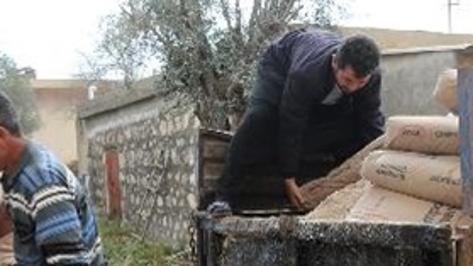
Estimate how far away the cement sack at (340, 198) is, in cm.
393.2
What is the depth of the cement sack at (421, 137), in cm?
341.4
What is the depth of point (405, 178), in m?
3.35
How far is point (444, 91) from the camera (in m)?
3.23
